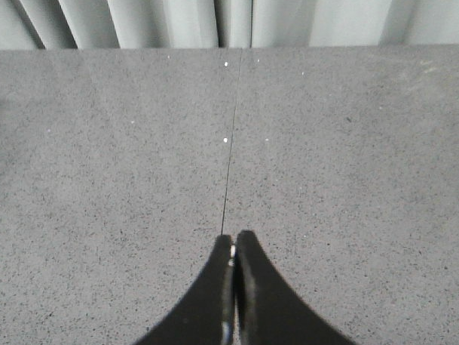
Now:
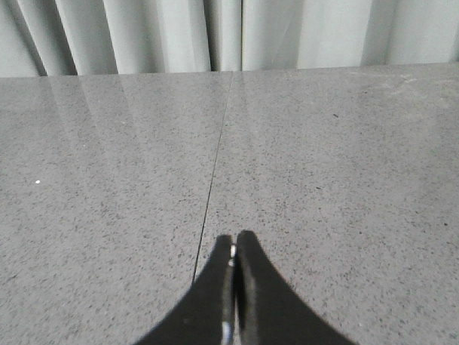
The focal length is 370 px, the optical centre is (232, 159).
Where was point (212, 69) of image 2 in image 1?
[219, 45]
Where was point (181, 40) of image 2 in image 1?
[186, 14]
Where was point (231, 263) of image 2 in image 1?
on the gripper
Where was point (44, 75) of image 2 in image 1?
[42, 48]
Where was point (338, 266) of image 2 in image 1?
[343, 316]
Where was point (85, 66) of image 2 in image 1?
[84, 37]
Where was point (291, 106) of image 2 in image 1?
[303, 104]
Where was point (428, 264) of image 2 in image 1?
[424, 316]
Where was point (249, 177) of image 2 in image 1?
[260, 201]
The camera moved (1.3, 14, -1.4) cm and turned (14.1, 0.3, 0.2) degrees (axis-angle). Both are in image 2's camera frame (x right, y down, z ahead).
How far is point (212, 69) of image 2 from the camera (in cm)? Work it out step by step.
In image 1: (219, 45)
Lens distortion: small
Without the rotation = (219, 45) rotated by (-14.1, -0.3, -0.2) degrees = (217, 139)
Parallax in y = 139 - 69 = 70 px
Pixels from centre = 139 - 159 = -20 px
Depth = (focal length * move down - pixels from centre * move ahead) / parallax = (370 * 14 - (-20) * (-1.4)) / 70 = (5180 - 28) / 70 = 5152 / 70 = 73.6 cm
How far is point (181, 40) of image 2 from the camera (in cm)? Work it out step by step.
In image 1: (186, 14)
Lens distortion: small
Without the rotation = (186, 14) rotated by (-14.1, -0.3, -0.2) degrees = (187, 112)
Parallax in y = 112 - 40 = 72 px
Pixels from centre = 112 - 159 = -47 px
Depth = (focal length * move down - pixels from centre * move ahead) / parallax = (370 * 14 - (-47) * (-1.4)) / 72 = (5180 - 65.8) / 72 = 5114.2 / 72 = 71.0 cm
